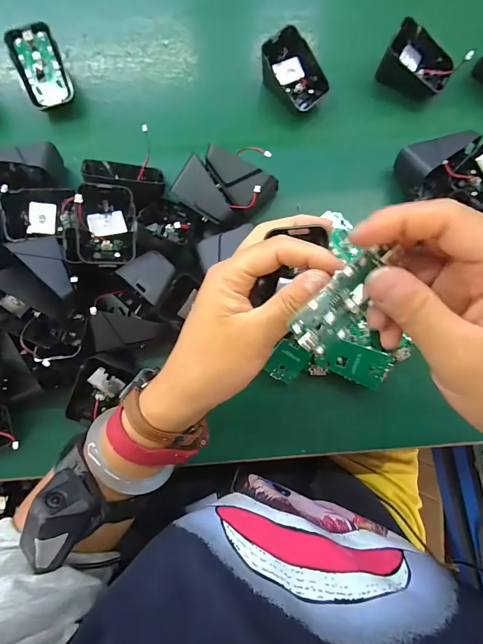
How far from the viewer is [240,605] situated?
168 mm

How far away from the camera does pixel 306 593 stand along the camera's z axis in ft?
0.61

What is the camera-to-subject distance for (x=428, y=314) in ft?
0.50

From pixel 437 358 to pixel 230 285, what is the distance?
0.354 feet

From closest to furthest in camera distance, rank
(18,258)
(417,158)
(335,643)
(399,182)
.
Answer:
(335,643) → (18,258) → (417,158) → (399,182)

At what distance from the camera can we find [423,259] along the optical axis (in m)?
0.18

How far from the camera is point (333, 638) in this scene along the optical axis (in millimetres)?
166

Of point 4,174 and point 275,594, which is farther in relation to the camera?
point 4,174

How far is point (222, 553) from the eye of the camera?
197 mm

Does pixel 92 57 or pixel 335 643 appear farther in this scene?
pixel 92 57

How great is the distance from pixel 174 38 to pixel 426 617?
519mm

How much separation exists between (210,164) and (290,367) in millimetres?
192

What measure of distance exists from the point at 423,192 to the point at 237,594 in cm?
35.3

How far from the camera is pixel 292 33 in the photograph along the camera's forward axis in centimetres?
32.6

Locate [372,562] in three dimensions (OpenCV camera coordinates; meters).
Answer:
(0.080, 0.146, 0.211)

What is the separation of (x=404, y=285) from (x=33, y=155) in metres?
0.32

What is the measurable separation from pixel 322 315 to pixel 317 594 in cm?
15.0

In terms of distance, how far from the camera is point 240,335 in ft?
0.61

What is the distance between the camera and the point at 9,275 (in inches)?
10.49

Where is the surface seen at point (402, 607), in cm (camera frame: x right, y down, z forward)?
(8.5, 15.0, 18.3)

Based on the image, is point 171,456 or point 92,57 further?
point 92,57

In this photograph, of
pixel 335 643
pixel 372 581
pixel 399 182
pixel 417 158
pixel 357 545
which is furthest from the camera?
pixel 399 182

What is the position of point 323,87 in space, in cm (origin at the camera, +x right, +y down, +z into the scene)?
(8.1, -23.1, 34.2)
